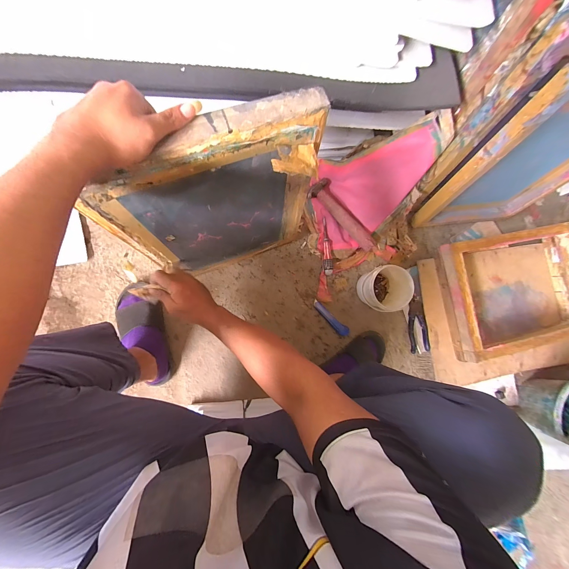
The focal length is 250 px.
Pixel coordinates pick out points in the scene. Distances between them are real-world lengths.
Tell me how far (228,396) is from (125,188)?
0.585 meters

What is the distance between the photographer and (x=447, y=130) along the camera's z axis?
587 millimetres

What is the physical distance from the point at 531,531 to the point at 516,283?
794mm

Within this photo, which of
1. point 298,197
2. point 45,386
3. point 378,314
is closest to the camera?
point 45,386

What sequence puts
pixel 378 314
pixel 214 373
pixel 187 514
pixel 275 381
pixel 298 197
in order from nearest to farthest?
pixel 187 514 < pixel 275 381 < pixel 298 197 < pixel 214 373 < pixel 378 314

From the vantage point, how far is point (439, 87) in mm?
522

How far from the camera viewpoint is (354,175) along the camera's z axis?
747 mm

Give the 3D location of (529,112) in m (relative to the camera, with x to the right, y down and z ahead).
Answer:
(0.437, -0.306, 0.450)

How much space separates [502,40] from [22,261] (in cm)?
83.3

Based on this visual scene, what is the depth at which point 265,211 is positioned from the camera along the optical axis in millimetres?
522

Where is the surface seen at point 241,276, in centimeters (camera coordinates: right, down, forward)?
(-12.9, -2.3, 74.6)

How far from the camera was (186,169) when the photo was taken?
33.4 centimetres

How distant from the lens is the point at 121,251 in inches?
27.49

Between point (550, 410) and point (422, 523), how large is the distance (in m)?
0.798

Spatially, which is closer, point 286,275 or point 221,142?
point 221,142

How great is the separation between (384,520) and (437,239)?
81.4 centimetres

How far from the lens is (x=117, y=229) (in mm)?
396

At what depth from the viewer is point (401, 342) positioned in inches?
31.46

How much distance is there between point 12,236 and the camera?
0.203m

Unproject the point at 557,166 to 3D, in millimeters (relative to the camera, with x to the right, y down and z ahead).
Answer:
(704, -303, 650)

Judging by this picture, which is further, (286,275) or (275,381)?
(286,275)

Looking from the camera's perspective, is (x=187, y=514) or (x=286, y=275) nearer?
(x=187, y=514)

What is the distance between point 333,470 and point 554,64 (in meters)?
0.724
